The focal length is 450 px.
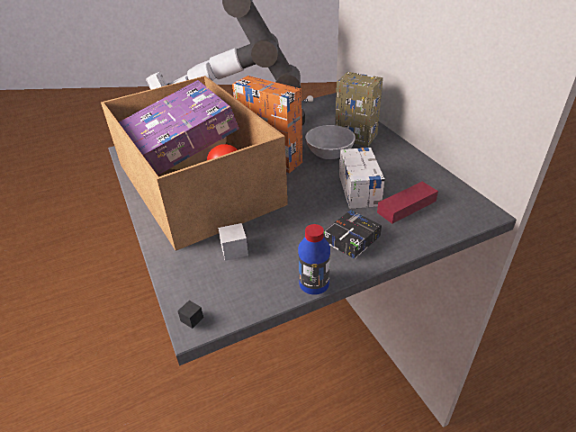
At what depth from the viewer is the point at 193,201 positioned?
84.5 cm

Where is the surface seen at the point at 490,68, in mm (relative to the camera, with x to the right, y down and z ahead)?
(392, -284, 871)

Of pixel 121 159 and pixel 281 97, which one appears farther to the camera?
pixel 121 159

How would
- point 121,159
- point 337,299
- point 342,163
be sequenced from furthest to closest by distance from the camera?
point 121,159 → point 342,163 → point 337,299

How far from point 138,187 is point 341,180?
462 millimetres

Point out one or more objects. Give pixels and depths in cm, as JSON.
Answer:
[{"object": "box", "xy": [179, 126], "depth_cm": 93.5}, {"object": "block", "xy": [407, 202], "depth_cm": 93.6}, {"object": "bowl", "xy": [329, 140], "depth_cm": 117.2}]

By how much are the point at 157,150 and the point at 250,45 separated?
41.8 centimetres

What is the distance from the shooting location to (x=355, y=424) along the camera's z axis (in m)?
1.480

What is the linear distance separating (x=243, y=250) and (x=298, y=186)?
251 millimetres

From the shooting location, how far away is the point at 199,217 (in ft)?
2.865

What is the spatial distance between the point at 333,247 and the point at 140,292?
4.371 feet

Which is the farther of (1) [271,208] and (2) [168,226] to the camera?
(1) [271,208]

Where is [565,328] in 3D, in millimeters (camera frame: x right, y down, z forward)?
(1073, 433, 1742)

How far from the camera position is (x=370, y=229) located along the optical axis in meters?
0.868

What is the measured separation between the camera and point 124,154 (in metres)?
1.008

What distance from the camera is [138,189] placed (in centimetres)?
102.7

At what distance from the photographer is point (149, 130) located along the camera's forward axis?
0.953m

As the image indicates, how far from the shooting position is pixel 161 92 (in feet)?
3.584
